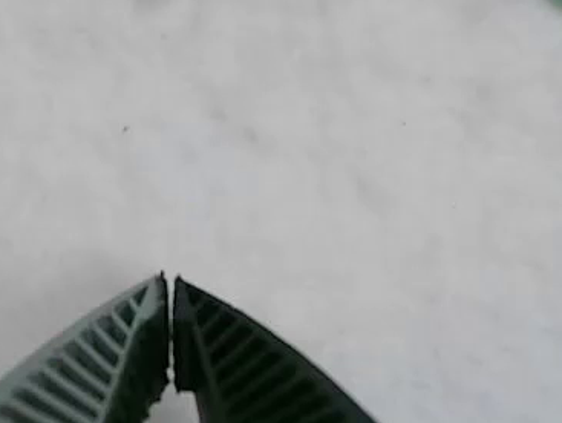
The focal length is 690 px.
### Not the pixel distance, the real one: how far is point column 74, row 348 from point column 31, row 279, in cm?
around 7.5 centimetres

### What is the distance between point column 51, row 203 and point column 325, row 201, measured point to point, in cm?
around 7.1 centimetres

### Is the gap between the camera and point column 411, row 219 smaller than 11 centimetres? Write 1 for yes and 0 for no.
0

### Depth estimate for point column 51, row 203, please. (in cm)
around 17.7 centimetres

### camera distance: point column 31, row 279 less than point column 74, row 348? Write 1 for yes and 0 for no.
0

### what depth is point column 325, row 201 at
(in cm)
around 17.5 centimetres

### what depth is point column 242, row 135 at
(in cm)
around 17.7 centimetres

